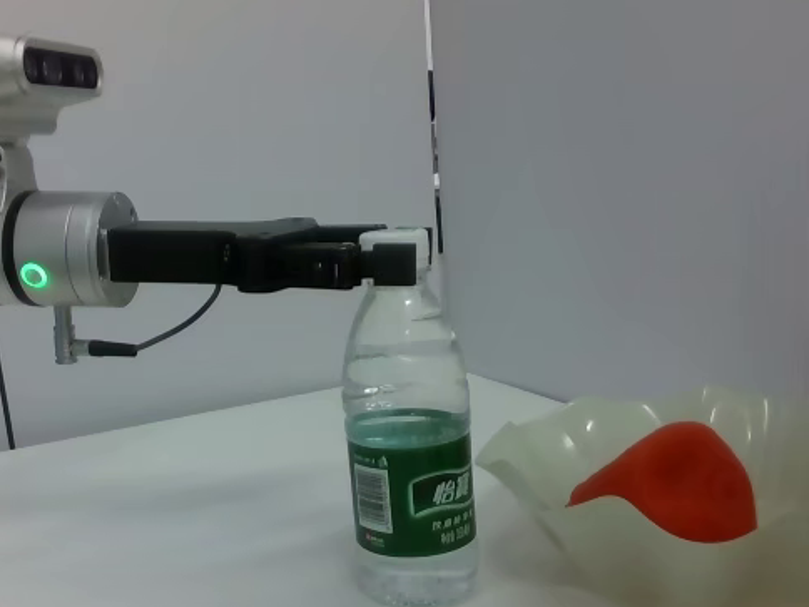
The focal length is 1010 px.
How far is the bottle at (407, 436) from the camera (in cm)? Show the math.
True size: about 17.6 cm
Edge pixels: (396, 231), (417, 605)
Apparent size = sqrt((417 - 396)^2 + (605 - 231)^2) = 375 px
Depth = focal length * true size / apparent size = 1010 * 17.6 / 375 = 47.4 cm
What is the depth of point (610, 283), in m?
0.744
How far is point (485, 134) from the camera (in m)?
0.854
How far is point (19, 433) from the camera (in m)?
0.858
